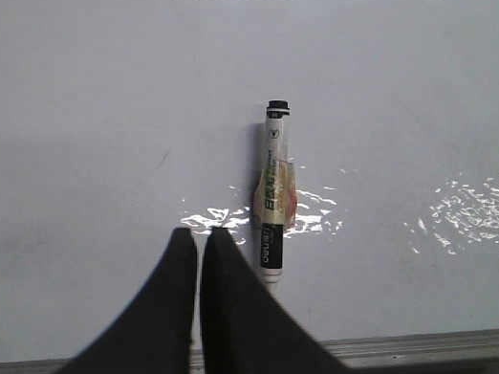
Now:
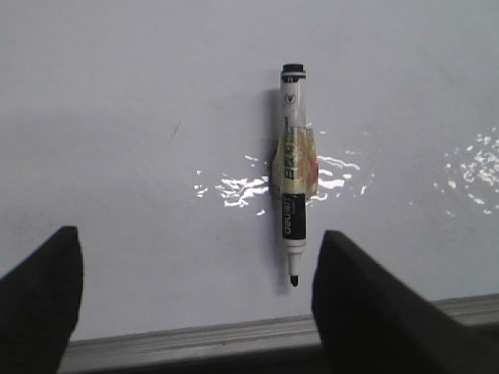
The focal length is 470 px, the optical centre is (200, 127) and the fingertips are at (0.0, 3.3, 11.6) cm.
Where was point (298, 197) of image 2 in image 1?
[277, 227]
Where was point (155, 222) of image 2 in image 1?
[140, 245]
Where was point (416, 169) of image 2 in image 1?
[388, 208]
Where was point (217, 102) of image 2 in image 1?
[204, 132]
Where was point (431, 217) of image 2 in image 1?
[400, 254]
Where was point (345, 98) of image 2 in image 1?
[325, 135]
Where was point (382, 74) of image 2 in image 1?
[360, 115]
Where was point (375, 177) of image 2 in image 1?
[349, 213]
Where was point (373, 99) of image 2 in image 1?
[351, 138]
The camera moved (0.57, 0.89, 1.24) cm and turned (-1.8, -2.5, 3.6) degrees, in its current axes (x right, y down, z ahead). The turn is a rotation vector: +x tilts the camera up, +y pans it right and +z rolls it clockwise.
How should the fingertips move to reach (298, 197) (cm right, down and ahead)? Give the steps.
Match in image 1: (277, 227)
Lens distortion: small, but there's too little parallax to triangulate reliably
Depth ≈ 28.8 cm
Right of the camera = (x - centre x) * depth / focal length = (298 - 200) * 28.8 / 470 = 6.0 cm
Down from the camera = (y - centre y) * depth / focal length = (197 - 127) * 28.8 / 470 = 4.3 cm
Offset = (right, down, depth) - fingertips = (6.0, 4.3, 28.8) - (0.0, 3.3, 11.6) = (6.0, 1.0, 17.2) cm
Would closing now pinch that exact spot? no
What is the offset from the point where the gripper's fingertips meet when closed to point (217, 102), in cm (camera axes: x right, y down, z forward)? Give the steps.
Match in image 1: (204, 132)
Lens distortion: small
With the camera's turn undone = (204, 132) rotated by (1.8, 2.5, -3.6) degrees = (224, 116)
Parallax in y = 116 - 102 = 14 px
Pixels from centre = 116 - 127 = -11 px
Depth = (focal length * move down - pixels from centre * move ahead) / parallax = (470 * 0.89 - (-11) * 1.24) / 14 = (418.3 - (-13.64)) / 14 = 431.94 / 14 = 30.9 cm
Right of the camera = (x - centre x) * depth / focal length = (217 - 200) * 30.9 / 470 = 1.1 cm
Down from the camera = (y - centre y) * depth / focal length = (102 - 127) * 30.9 / 470 = -1.6 cm
Offset = (right, down, depth) - fingertips = (1.1, -1.6, 30.9) - (0.0, 3.3, 11.6) = (1.1, -4.9, 19.3) cm
Would closing now pinch that exact spot? no
